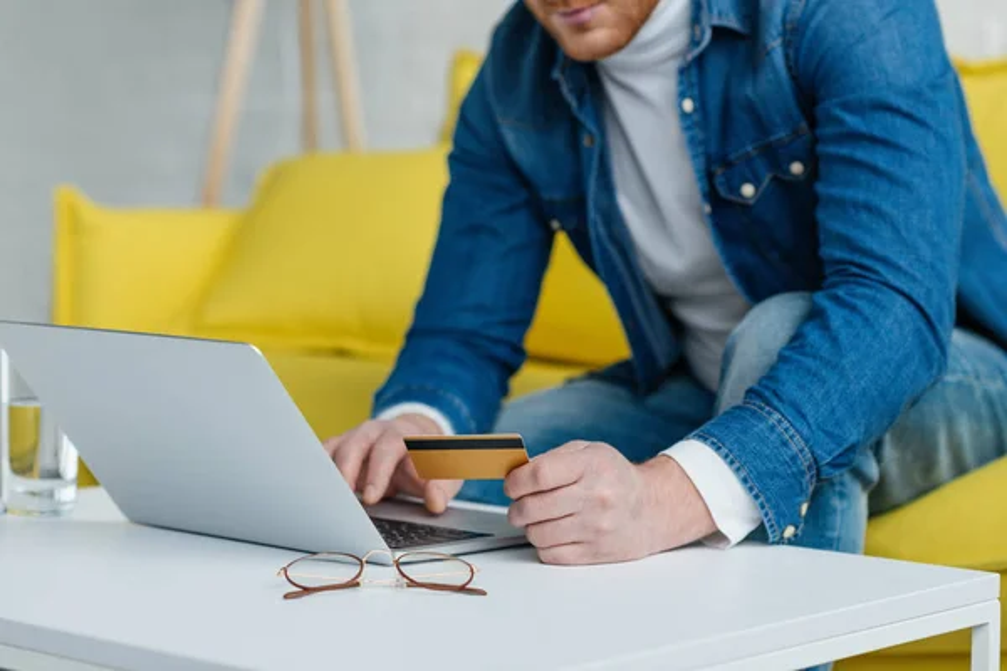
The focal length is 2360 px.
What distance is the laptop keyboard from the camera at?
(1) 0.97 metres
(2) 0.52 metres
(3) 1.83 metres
3
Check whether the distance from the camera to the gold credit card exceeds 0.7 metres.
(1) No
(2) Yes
2
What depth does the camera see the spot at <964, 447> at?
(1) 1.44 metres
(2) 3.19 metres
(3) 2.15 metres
3
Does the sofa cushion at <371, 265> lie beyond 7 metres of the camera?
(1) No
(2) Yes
1
